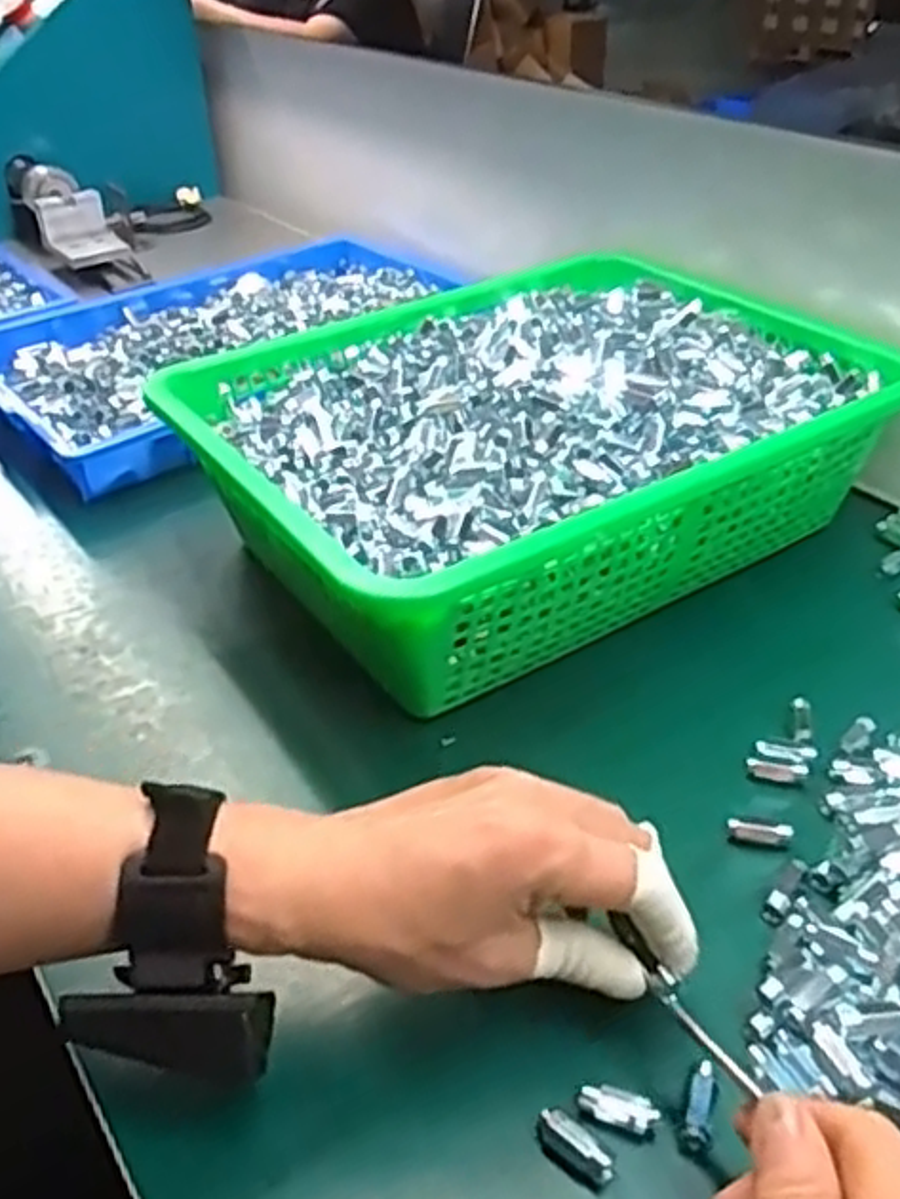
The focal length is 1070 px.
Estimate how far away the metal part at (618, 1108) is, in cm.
37.5
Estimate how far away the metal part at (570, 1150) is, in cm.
36.2
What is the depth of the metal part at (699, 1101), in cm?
37.1
